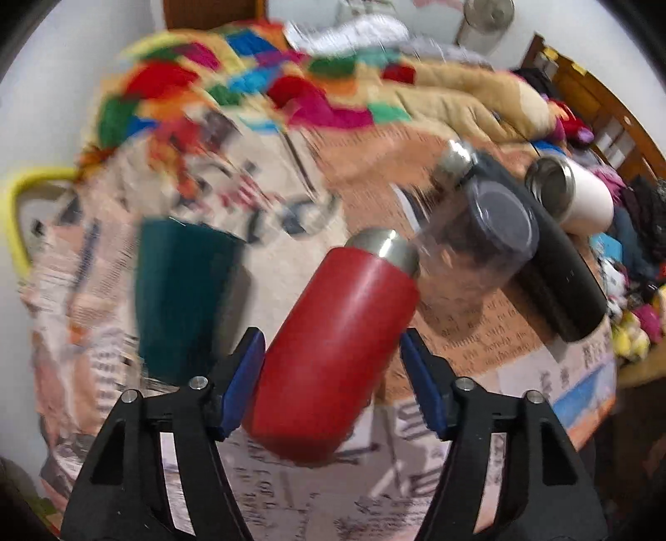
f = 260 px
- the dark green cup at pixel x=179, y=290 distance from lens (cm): 10
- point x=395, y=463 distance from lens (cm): 13
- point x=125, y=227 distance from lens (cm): 29
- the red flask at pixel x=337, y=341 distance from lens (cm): 10
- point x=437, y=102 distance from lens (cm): 42
